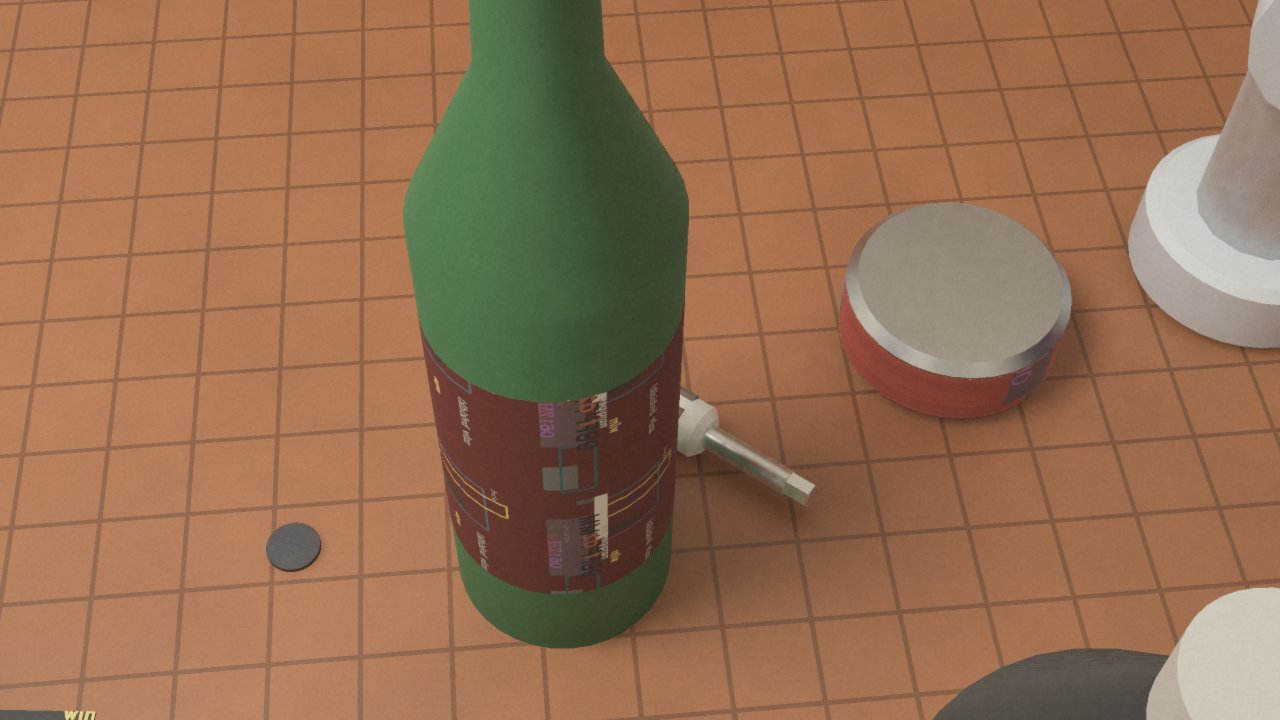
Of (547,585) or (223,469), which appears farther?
(223,469)

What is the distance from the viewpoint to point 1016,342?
595 mm

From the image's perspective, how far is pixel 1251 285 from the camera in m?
0.612

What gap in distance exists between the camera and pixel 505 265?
1.318ft

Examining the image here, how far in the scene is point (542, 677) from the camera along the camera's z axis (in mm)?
553

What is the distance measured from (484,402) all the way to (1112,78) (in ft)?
1.321

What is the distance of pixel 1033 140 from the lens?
27.68 inches

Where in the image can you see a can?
(953, 310)

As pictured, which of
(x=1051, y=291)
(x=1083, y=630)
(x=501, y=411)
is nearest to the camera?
(x=501, y=411)

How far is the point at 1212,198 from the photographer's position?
2.037 ft

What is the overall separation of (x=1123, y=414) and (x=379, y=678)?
29.4 cm

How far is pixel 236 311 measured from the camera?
0.644m

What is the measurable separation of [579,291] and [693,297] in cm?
24.7

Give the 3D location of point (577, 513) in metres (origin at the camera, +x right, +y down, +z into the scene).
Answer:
(-0.019, 0.046, 0.487)

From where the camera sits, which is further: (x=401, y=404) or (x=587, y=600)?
(x=401, y=404)

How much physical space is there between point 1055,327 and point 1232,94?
19.4 cm

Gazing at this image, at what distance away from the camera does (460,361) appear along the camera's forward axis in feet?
1.431

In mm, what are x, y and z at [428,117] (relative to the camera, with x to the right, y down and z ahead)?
(-92, -106, 707)
